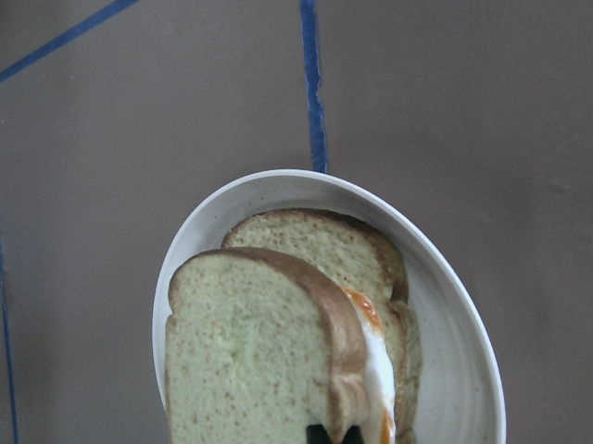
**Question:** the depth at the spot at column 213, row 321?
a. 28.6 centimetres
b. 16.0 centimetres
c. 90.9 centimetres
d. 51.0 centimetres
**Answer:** b. 16.0 centimetres

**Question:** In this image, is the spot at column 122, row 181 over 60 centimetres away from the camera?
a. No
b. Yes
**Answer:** a. No

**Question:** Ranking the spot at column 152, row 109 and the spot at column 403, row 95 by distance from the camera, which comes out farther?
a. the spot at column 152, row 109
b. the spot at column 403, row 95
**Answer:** a. the spot at column 152, row 109

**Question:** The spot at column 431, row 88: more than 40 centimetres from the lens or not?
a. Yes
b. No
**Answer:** b. No

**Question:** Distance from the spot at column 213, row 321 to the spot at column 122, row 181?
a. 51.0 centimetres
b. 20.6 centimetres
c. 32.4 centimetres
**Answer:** b. 20.6 centimetres

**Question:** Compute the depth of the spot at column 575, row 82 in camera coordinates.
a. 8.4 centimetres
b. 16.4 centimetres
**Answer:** b. 16.4 centimetres

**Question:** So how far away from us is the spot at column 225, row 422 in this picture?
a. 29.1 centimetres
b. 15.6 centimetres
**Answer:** b. 15.6 centimetres

